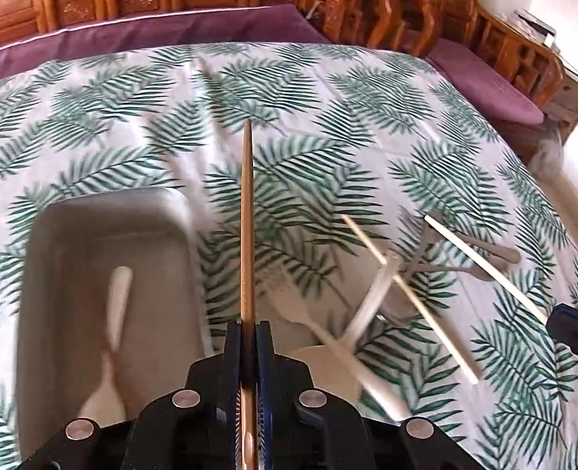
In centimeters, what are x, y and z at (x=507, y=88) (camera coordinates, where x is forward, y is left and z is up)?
(97.9, -80.8, 52.7)

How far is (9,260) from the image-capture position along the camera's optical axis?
0.750 ft

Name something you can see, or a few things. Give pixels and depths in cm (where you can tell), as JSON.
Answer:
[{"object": "grey tray", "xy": [48, 256], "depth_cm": 21.1}, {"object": "brown chopstick", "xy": [247, 223]}]

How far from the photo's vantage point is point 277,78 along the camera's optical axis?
0.463 metres

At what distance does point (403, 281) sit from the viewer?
28.4 centimetres

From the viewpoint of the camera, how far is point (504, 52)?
1.056 metres

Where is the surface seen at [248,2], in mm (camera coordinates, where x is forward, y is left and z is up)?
(979, 115, 798)

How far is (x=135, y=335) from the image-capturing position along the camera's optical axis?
8.57 inches

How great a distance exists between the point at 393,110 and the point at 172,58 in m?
0.344

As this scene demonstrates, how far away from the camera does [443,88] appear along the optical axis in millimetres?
572

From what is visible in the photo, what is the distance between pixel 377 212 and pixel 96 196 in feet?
0.835

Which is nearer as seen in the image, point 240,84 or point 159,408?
point 159,408

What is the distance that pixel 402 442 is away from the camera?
0.201ft

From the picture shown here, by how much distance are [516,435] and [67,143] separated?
0.546m

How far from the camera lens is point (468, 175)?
0.406m

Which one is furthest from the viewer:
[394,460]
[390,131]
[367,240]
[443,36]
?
[443,36]

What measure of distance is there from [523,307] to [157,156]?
417 mm

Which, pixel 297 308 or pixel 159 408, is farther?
pixel 297 308
